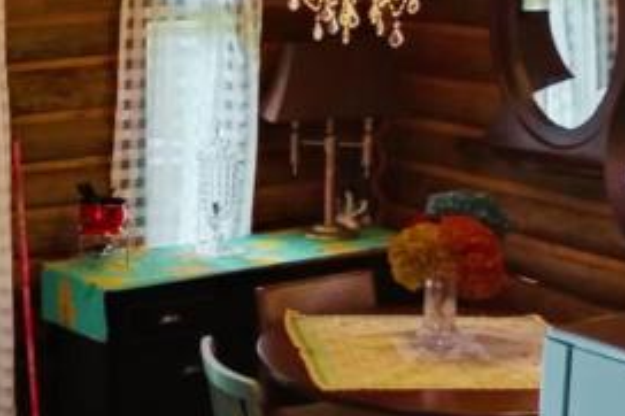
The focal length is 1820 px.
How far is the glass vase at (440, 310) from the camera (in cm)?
533.6
